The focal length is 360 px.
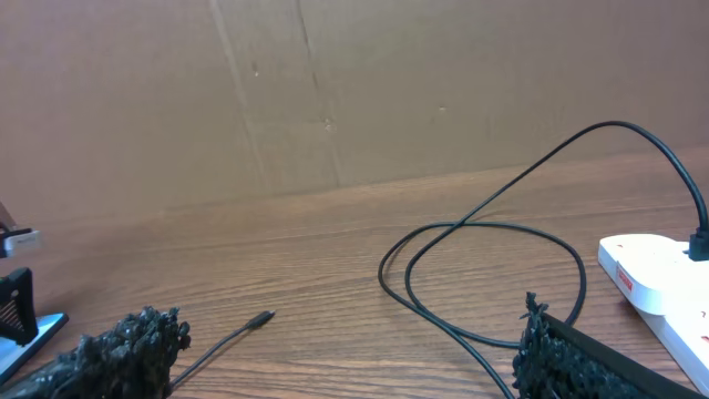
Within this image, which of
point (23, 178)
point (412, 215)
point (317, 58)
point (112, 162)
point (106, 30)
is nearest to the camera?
point (412, 215)

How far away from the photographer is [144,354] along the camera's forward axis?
0.264 ft

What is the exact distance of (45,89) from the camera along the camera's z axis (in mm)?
683

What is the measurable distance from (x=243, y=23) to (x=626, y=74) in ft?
1.90

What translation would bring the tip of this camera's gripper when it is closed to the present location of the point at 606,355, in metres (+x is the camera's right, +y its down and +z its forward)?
(0.049, -0.005, -0.027)

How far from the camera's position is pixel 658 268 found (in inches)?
11.01

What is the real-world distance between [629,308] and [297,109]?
0.52 meters

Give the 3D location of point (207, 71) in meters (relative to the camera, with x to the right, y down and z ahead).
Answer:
(-0.247, -0.218, 0.615)

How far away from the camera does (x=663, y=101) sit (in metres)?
0.51

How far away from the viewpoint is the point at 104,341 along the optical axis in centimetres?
7.1

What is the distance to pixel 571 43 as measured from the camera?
50.4cm

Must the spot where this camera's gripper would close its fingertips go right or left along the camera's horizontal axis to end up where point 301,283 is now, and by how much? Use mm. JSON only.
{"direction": "left", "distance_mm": 58}

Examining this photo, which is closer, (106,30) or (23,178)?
(106,30)

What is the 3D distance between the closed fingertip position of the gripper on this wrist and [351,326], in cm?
26.9

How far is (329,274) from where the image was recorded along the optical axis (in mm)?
430

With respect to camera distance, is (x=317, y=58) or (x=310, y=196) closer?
(x=317, y=58)

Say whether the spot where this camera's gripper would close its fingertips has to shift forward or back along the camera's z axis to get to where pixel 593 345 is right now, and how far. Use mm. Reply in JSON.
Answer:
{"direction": "back", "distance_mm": 23}

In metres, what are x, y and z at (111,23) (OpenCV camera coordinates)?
(-0.411, -0.298, 0.609)

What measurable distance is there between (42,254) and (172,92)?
1.297 ft

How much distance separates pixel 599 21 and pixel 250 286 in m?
0.58

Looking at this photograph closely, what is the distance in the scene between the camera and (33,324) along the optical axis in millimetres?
388

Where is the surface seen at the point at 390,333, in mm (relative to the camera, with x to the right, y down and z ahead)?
(36, 124, 330)

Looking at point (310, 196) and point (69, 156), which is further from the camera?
point (69, 156)

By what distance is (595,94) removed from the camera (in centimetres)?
52.6

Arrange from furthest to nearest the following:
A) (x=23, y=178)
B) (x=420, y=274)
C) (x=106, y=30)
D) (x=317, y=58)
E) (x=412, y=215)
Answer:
(x=23, y=178)
(x=106, y=30)
(x=317, y=58)
(x=412, y=215)
(x=420, y=274)

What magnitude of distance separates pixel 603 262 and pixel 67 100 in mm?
897

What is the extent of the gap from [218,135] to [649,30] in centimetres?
68.2
